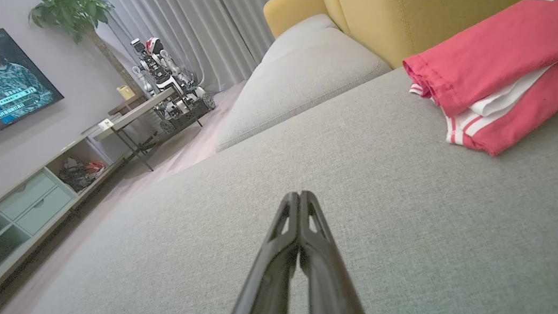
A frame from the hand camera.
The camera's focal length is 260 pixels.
What's the z-distance of pixel 438,218 from the camera (m)? Approximately 0.19m.
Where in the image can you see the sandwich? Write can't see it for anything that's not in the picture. can't see it
Find a TV bench and give the pixel. Write can't see it for anything that's not in the picture. 34,198
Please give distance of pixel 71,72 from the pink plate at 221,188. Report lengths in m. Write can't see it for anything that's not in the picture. can't see it
